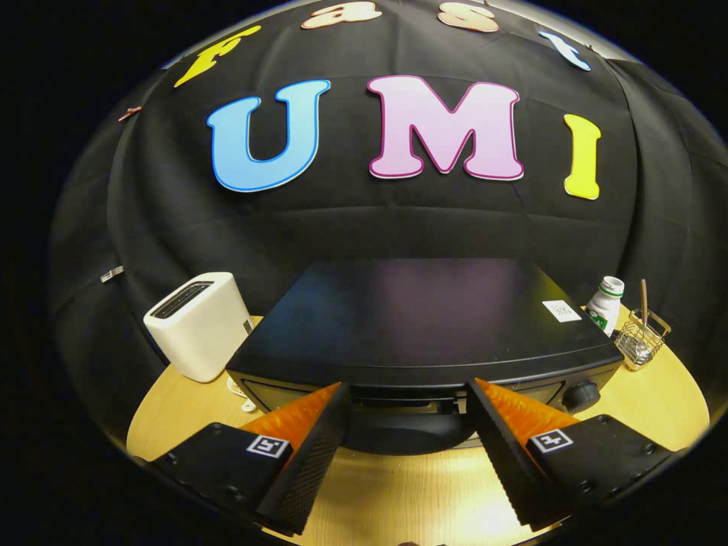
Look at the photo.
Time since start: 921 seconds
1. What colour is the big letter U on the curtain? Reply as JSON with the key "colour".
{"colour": "light blue"}
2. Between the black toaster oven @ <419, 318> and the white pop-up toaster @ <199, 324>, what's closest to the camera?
black toaster oven
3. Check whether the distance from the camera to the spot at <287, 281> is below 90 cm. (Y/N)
Y
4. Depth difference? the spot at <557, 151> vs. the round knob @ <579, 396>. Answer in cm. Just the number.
32.2
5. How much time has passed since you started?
921 seconds have passed since I started.
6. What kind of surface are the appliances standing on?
A light wooden tabletop
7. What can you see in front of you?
My gripper is in front of a black toaster oven, with a white toaster on the left, a bottle and a small wire basket on the right, and letters on a dark curtain behind.
